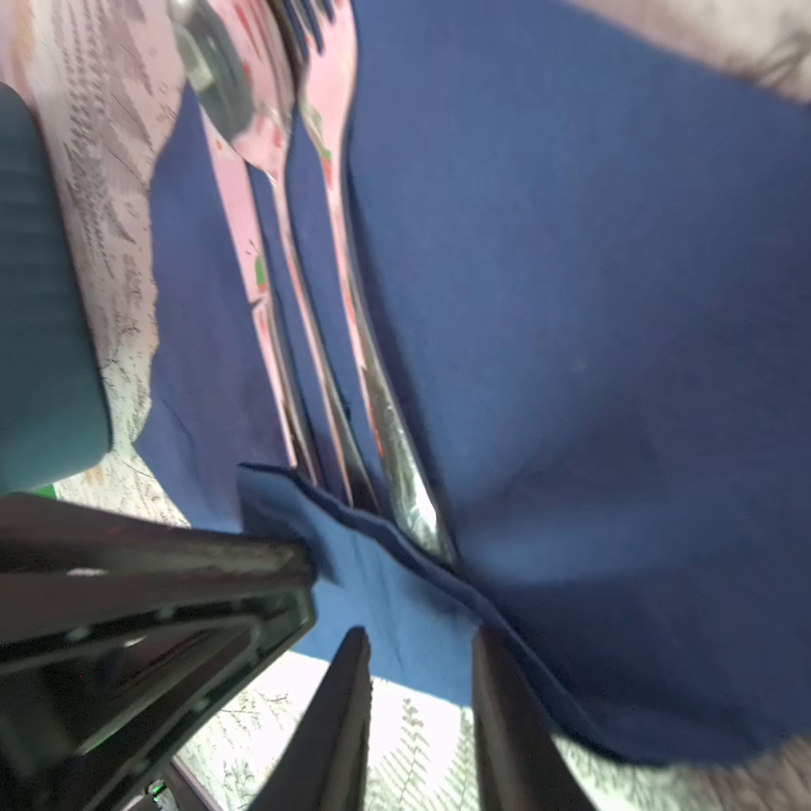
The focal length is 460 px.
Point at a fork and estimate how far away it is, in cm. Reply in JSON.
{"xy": [322, 48], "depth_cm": 9.8}
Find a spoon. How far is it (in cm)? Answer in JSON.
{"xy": [228, 35], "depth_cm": 10.2}
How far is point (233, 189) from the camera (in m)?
0.131
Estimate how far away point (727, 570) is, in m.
0.066
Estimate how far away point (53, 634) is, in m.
0.087
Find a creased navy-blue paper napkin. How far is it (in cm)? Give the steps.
Pixel: (728, 325)
Opposite edges: (713, 74), (713, 760)
Apparent span = 760 - 74 = 686 px
Actual span ≈ 9.4 cm
Depth = focal length · actual span / apparent span = 460 · 9.4 / 686 = 6.3 cm
